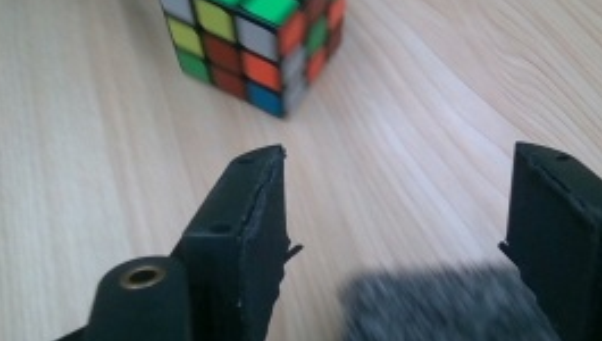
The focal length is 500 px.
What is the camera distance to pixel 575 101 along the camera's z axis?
228 millimetres

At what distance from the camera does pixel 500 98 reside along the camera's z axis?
229 mm

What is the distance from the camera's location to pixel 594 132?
0.22m

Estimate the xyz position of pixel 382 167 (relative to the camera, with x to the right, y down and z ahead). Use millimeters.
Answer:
(36, -2, 211)

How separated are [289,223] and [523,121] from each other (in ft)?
0.39

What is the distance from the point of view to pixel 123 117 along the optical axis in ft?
0.73

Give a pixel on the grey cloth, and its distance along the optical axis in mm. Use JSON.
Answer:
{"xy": [466, 339], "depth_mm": 145}

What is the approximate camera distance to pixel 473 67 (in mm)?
238

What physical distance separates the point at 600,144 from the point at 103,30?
24.4 centimetres

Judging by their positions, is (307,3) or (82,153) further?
(82,153)

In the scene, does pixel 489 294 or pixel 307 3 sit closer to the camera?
pixel 489 294

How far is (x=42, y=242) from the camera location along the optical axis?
0.20m

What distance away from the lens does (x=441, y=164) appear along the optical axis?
0.21 meters

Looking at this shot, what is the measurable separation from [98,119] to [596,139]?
8.87 inches

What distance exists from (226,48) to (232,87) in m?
0.02

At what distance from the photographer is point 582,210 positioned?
72 mm

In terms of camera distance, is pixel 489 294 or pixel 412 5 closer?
pixel 489 294

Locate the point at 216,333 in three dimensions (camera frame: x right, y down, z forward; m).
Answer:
(-0.012, 0.024, 0.076)
